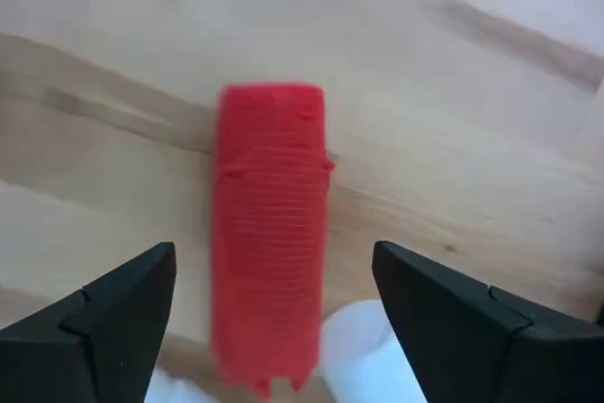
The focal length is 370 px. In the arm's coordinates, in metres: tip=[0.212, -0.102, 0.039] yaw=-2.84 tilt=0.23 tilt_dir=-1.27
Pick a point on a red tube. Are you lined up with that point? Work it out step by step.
Red tube: pixel (269, 224)
Where the gripper would land: (280, 247)
Gap right in the image: about -0.005 m
Gap up in the image: about 0.009 m
Image right, in the arm's axes = (cos(yaw), sin(yaw)) = (cos(-2.84), sin(-2.84)) = (-0.955, -0.297)
Image up, in the arm's axes = (-sin(yaw), cos(yaw)) = (0.297, -0.955)
Move = gap right * image right + gap up * image up = -0.005 * (-0.955, -0.297) + 0.009 * (0.297, -0.955) = (0.007, -0.007) m
New position = tip + move = (0.212, -0.102) + (0.007, -0.007) = (0.219, -0.109) m
Length of the move = sqrt(0.007^2 + (-0.007)^2) = 0.010 m
Lined up (within 0.02 m)? 0.010 < 0.02, so yes
